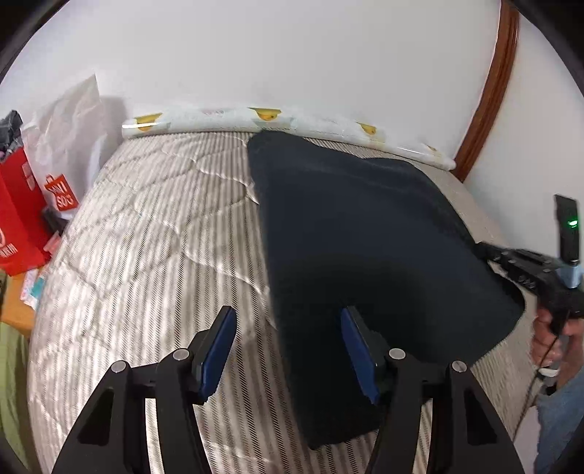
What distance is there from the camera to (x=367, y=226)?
0.561 feet

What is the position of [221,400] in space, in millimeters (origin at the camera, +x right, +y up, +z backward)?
(-44, -100, -121)

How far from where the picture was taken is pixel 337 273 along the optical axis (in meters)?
0.14

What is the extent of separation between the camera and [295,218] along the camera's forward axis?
168 mm

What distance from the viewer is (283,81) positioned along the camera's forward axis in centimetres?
37.0

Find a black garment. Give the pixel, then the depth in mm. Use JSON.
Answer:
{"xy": [369, 255], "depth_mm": 153}

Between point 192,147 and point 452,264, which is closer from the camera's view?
point 452,264

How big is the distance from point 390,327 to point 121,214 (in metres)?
0.29

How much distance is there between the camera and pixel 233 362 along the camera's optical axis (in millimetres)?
141

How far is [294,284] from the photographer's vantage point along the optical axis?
0.14 metres

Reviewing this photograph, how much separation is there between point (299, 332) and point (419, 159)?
23.87 inches

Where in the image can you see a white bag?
(73, 145)

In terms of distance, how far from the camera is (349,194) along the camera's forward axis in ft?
0.64

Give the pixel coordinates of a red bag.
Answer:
(18, 226)

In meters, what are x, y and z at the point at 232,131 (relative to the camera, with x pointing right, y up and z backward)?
(-0.109, 0.234, -0.389)

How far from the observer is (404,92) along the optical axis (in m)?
0.41

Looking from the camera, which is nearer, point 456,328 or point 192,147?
point 456,328

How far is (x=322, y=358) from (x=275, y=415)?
0.06 m

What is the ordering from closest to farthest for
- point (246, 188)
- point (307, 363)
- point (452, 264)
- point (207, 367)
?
point (207, 367) → point (307, 363) → point (452, 264) → point (246, 188)

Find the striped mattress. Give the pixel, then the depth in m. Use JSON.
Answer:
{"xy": [153, 233], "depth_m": 0.202}

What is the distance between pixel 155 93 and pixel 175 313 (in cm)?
44.4
